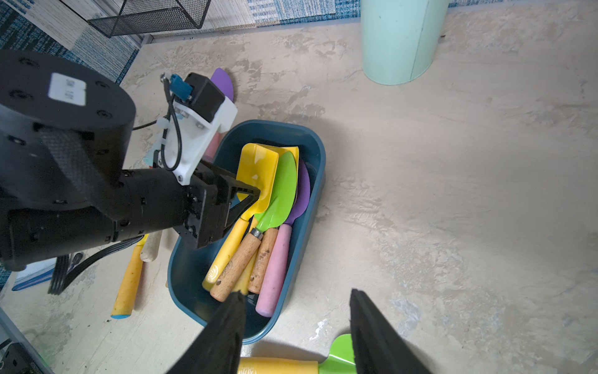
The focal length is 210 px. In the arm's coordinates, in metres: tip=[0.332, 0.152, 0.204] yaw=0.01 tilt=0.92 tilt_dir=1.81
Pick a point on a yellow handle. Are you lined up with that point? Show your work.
Yellow handle: pixel (229, 247)
Going straight down, the gripper lands at: (340, 294)
Error right in the picture: about -0.144 m
Error up in the picture: about 0.054 m
Picture right, in the arm's axes = (cos(yaw), sin(yaw)) = (cos(0.01), sin(0.01)) = (1.000, 0.010)
Picture up, in the arm's axes = (-sin(yaw), cos(yaw)) = (-0.010, 1.000)
Move = error right * picture right + error up * picture up = -0.144 * (1.000, 0.010) + 0.054 * (-0.010, 1.000) = (-0.145, 0.053) m
Target = tip + move = (0.332, 0.152) + (-0.145, 0.053) = (0.187, 0.205) m
Length of the move = sqrt((-0.145)^2 + 0.053^2) = 0.154 m
Lined up (within 0.02 m)? 0.154 >= 0.02, so no
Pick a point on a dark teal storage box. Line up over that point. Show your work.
Dark teal storage box: pixel (190, 264)
Going straight down, the gripper lands at: (340, 294)
Error right in the picture: about -0.198 m
Error up in the picture: about 0.034 m
Picture right, in the arm's axes = (cos(yaw), sin(yaw)) = (cos(0.01), sin(0.01)) = (1.000, 0.010)
Picture up, in the arm's axes = (-sin(yaw), cos(yaw)) = (-0.010, 1.000)
Move = error right * picture right + error up * picture up = -0.198 * (1.000, 0.010) + 0.034 * (-0.010, 1.000) = (-0.198, 0.032) m
Target = tip + move = (0.332, 0.152) + (-0.198, 0.032) = (0.134, 0.184) m
Length of the move = sqrt((-0.198)^2 + 0.032^2) = 0.201 m
Lined up before moving (within 0.02 m)? 0.201 >= 0.02, so no
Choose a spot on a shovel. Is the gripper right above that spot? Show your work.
Shovel: pixel (258, 162)
Going straight down, the gripper lands at: (340, 294)
Error right in the picture: about -0.091 m
Error up in the picture: about 0.153 m
Picture right, in the arm's axes = (cos(yaw), sin(yaw)) = (cos(0.01), sin(0.01)) = (1.000, 0.010)
Picture up, in the arm's axes = (-sin(yaw), cos(yaw)) = (-0.010, 1.000)
Move = error right * picture right + error up * picture up = -0.091 * (1.000, 0.010) + 0.153 * (-0.010, 1.000) = (-0.093, 0.152) m
Target = tip + move = (0.332, 0.152) + (-0.093, 0.152) = (0.239, 0.304) m
Length of the move = sqrt((-0.093)^2 + 0.152^2) = 0.178 m
Lined up (within 0.02 m)? 0.178 >= 0.02, so no
